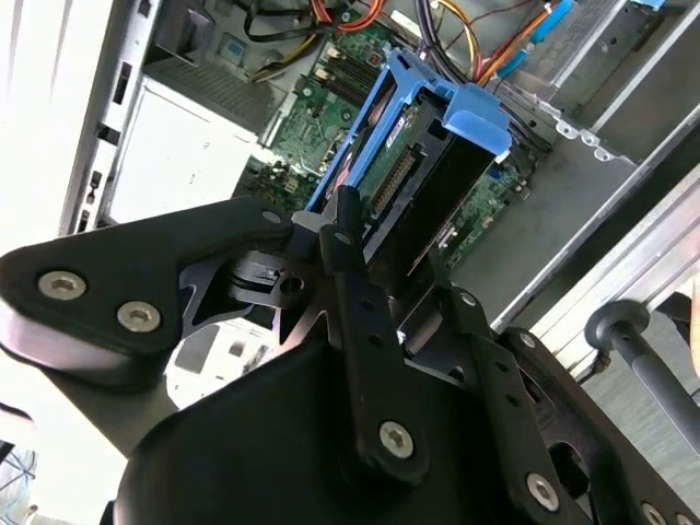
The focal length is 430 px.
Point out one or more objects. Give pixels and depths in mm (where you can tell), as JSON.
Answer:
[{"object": "motherboard", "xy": [307, 132], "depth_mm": 429}, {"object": "disk", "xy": [397, 181], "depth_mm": 133}, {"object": "computer case", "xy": [614, 164]}, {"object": "power supply", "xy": [185, 152], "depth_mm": 296}]

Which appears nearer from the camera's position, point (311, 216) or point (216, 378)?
point (311, 216)

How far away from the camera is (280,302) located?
112 millimetres

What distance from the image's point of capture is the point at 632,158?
308 mm

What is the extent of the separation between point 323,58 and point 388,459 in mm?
393

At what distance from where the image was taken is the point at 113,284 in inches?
2.81

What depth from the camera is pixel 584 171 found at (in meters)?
0.373

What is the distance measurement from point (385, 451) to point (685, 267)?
2.016ft

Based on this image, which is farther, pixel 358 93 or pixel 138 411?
pixel 358 93

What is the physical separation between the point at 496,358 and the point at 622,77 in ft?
1.339

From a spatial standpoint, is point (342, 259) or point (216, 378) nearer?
point (342, 259)

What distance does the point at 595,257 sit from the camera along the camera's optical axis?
31.6 centimetres

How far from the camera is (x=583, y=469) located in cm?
9.4

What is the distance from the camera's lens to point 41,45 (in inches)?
15.97

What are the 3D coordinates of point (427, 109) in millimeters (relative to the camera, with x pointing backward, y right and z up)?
(-128, 23, 44)

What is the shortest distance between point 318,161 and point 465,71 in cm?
16.4

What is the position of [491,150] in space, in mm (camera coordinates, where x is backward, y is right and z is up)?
(-118, 39, 30)

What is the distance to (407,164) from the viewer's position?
130 millimetres
